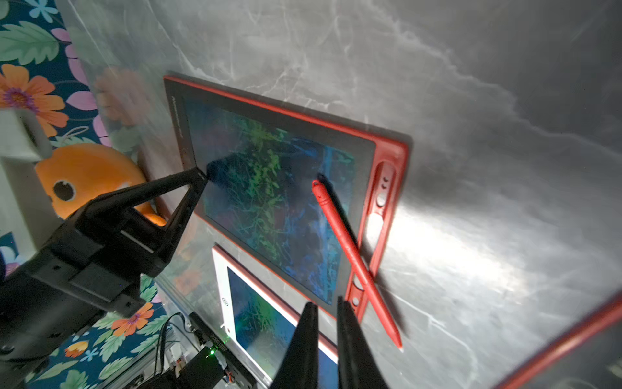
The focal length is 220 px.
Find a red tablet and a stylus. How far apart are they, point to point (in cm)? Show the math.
Red tablet: at (262, 149), depth ≈ 15.4 cm
Stylus: at (325, 201), depth ≈ 13.1 cm
Gap in the image plane ≈ 5.5 cm
Depth gap = 15.4 - 13.1 = 2.3 cm
Straight-line distance = sqrt(gap in the image plane^2 + depth gap^2) = sqrt(5.5^2 + 2.3^2) = 6.0 cm
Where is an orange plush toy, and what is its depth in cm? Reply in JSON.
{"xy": [85, 170], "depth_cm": 26.6}
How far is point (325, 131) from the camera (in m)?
0.121
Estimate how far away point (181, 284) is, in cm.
39.7
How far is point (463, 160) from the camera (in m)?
0.092
